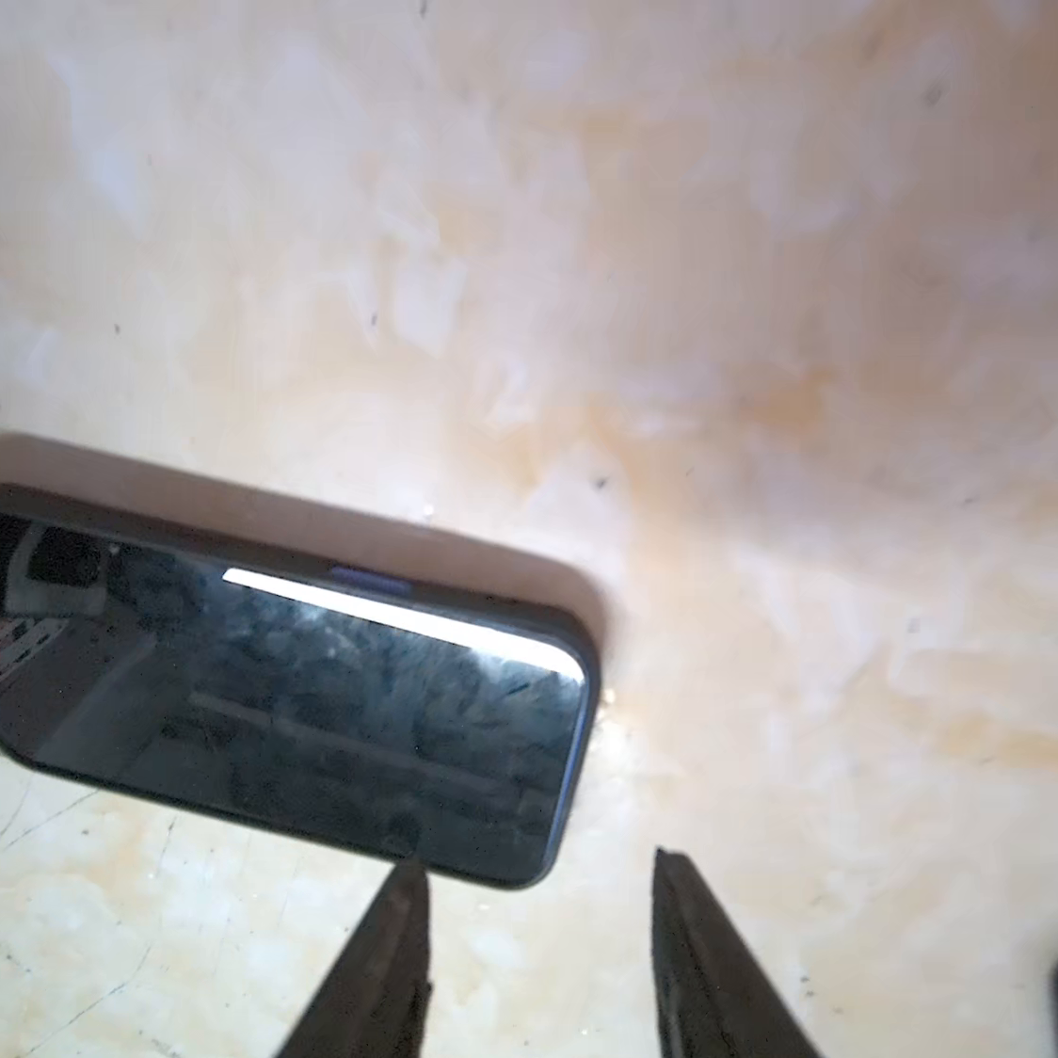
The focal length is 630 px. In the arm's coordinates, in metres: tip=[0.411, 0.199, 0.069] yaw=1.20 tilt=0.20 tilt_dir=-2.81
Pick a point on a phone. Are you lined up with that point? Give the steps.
Phone: pixel (305, 696)
Spot straight below the gripper: (562, 714)
Offset right in the image ≈ -0.062 m
Offset up in the image ≈ -0.001 m
Image right, in the arm's axes = (cos(yaw), sin(yaw)) = (cos(1.20), sin(1.20)) = (0.362, 0.932)
Image up, in the arm's axes = (-sin(yaw), cos(yaw)) = (-0.932, 0.362)
Move = offset right × image right + offset up × image up = -0.062 × (0.362, 0.932) + (-0.001) × (-0.932, 0.362) = (-0.022, -0.058) m
New position = tip + move = (0.411, 0.199) + (-0.022, -0.058) = (0.389, 0.141) m
Distance to move = √((-0.022)² + (-0.058)²) = 0.062 m
Lined up (within 0.02 m)? 0.062 ≥ 0.02, so no
